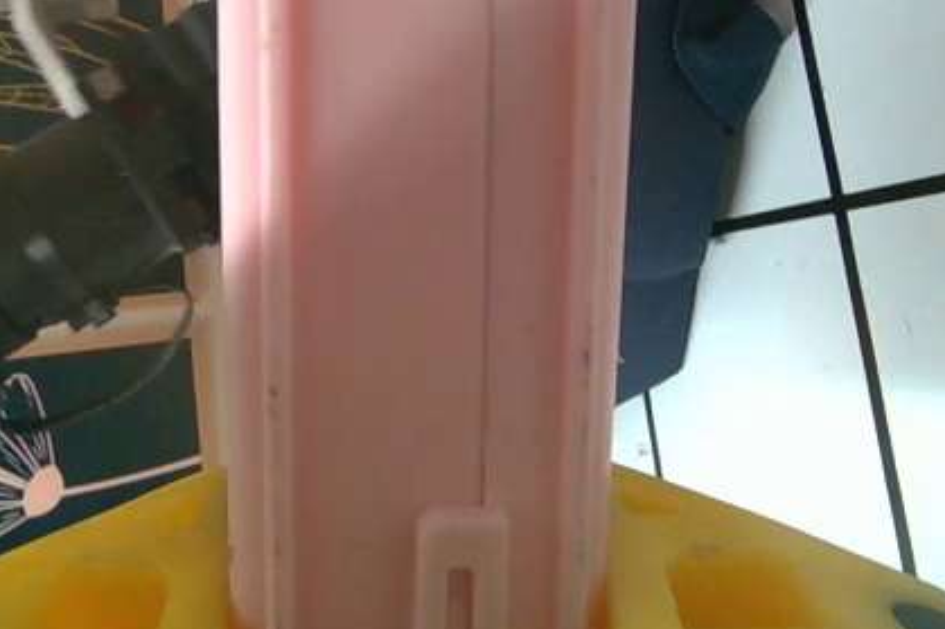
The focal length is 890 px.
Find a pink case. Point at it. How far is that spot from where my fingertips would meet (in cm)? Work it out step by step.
Where the fingertips would meet: at (409, 514), depth ≈ 9.3 cm
Pink case: at (425, 154), depth ≈ 6.0 cm
Forward = object depth − fingertip depth = 6.0 − 9.3 = -3.3 cm
Right of the fingertips ≈ 0.0 cm
Down from the fingertips ≈ -3.6 cm
Straight-line distance = √(forward² + right² + down²) = √((-3.3)² + 0.0² + (-3.6)²) = 4.9 cm
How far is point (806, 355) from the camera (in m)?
0.23
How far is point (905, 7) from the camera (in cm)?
19.3
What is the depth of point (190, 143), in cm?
26.7
